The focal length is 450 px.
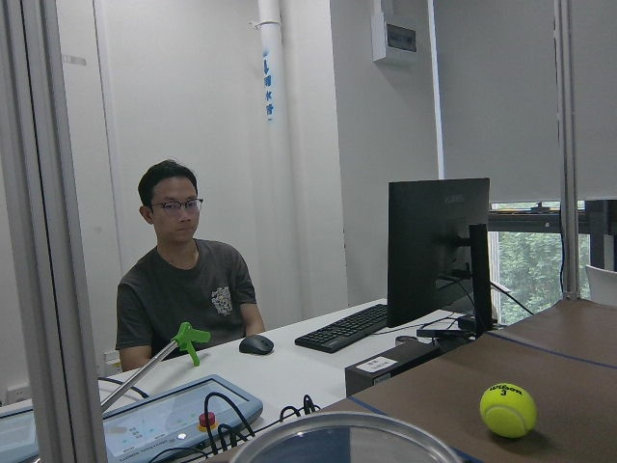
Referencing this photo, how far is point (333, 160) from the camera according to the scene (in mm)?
2361

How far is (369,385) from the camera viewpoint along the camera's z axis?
89.0 cm

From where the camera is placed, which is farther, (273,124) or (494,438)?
(273,124)

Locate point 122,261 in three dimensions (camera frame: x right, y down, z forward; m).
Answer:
(-0.958, 0.147, 2.310)

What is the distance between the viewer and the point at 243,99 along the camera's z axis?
8.751 ft

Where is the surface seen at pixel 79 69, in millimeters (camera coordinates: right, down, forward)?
(-1124, -803, 2191)

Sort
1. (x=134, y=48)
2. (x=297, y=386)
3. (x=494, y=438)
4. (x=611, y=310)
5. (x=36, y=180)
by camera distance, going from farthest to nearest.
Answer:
1. (x=134, y=48)
2. (x=611, y=310)
3. (x=297, y=386)
4. (x=494, y=438)
5. (x=36, y=180)

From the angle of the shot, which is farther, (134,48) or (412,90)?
(412,90)

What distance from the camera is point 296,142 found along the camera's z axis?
2542mm

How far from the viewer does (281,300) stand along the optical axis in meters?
2.605

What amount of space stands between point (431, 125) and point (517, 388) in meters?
2.461

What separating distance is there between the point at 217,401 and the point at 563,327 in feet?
2.502

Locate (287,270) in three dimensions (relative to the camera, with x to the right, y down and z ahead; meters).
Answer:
(-0.120, 0.214, 2.578)

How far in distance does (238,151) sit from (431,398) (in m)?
2.174

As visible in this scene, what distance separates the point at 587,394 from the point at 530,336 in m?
0.266

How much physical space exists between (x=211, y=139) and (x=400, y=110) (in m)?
1.116

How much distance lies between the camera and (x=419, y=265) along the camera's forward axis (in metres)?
1.038

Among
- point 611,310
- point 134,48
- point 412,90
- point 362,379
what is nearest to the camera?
point 362,379

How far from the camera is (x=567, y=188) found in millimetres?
1128

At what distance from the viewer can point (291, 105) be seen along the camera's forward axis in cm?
254.6

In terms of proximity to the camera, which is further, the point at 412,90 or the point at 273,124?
the point at 412,90

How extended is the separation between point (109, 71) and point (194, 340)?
167.4cm

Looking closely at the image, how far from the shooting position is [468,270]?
1.218 m
